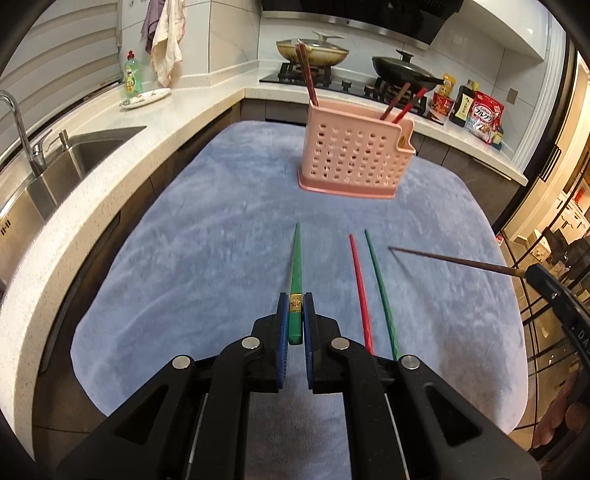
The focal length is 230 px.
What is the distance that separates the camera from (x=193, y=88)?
25.36 inches

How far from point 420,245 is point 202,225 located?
13.41 inches

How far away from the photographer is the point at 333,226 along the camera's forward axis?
334 millimetres

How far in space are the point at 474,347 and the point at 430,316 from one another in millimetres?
99

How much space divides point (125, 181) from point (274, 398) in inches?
14.57

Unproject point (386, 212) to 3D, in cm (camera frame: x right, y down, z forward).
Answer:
(15.8, -4.7, 37.3)

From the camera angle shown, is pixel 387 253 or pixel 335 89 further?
pixel 335 89

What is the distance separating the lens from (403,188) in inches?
17.09

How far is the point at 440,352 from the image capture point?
22.1 cm

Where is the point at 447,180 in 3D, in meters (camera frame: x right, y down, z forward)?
(0.418, -0.164, 0.508)

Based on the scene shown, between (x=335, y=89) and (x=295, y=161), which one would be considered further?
(x=335, y=89)

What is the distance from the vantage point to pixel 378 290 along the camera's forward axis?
0.274 m

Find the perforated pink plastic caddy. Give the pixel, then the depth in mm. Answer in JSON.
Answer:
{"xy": [350, 157], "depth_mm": 332}

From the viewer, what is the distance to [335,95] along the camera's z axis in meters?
0.678

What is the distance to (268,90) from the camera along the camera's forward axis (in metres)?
0.656

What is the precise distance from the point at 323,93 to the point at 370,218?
1.890 ft

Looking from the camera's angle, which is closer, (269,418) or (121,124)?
(269,418)

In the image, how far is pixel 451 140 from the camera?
0.650 metres
